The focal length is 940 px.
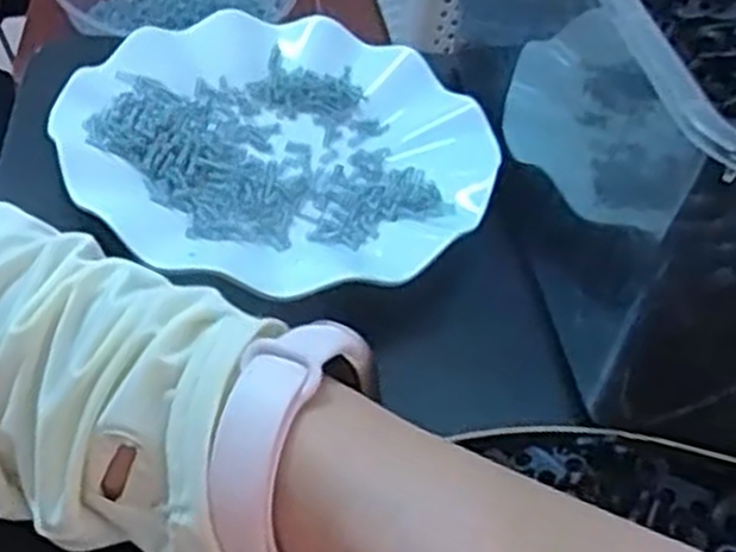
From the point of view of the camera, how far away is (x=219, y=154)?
1.337 ft

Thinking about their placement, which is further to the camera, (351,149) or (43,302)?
(351,149)

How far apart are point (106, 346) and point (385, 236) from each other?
0.162 metres

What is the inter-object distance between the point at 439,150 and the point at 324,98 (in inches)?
2.67

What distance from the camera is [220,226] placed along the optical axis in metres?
0.375

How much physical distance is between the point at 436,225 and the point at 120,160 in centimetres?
13.4

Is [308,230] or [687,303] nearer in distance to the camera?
[687,303]

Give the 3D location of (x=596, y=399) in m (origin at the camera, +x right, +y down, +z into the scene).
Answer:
(0.079, 0.042, 0.352)

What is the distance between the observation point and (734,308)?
0.289 m

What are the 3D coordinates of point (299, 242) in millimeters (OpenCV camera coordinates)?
(-29, -14, 383)

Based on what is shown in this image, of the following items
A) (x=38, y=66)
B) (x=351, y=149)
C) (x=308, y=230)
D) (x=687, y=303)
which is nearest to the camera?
(x=687, y=303)

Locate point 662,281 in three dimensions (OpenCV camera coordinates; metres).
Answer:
(0.086, 0.000, 0.293)

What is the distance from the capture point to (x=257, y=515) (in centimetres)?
23.0

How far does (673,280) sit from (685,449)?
7.4cm

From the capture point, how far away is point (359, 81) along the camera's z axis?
455 millimetres

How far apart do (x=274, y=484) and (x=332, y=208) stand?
0.621 ft

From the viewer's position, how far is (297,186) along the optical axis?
1.331 ft

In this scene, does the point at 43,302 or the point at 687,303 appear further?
the point at 687,303

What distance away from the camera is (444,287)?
369mm

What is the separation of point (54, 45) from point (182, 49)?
0.501 m

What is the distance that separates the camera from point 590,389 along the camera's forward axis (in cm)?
35.3

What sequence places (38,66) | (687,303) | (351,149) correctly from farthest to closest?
(38,66) > (351,149) > (687,303)

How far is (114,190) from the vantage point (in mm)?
372
